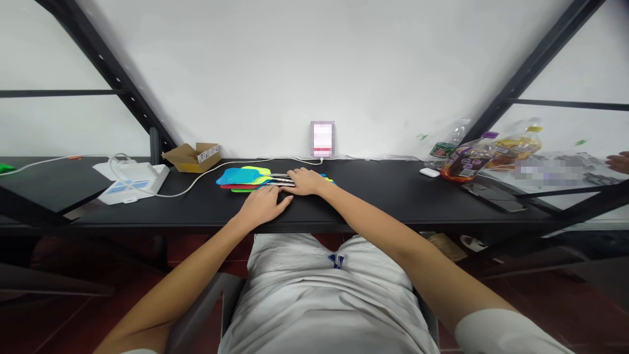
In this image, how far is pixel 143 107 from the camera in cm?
50.3

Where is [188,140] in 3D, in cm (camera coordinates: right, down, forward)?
(-50.1, -19.2, 60.5)

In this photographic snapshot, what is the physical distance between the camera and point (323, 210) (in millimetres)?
408

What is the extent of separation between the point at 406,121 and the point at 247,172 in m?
0.617

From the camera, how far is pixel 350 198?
0.349m

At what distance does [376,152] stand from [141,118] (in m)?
0.855

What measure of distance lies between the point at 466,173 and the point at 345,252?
0.496 metres

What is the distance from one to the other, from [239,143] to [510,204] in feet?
2.974

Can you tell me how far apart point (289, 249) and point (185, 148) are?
1.883ft

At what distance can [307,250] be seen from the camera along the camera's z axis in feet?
1.438

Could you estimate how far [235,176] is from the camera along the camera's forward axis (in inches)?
17.74

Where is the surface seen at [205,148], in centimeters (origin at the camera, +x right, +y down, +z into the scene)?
(-44.5, -15.2, 61.8)

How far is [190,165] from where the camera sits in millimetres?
509

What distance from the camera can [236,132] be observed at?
1.984 feet

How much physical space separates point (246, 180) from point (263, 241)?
24.8 cm

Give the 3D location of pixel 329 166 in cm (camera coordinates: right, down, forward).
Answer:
(5.1, -6.1, 65.9)

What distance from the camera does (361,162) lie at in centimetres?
67.9

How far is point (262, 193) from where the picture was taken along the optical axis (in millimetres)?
365
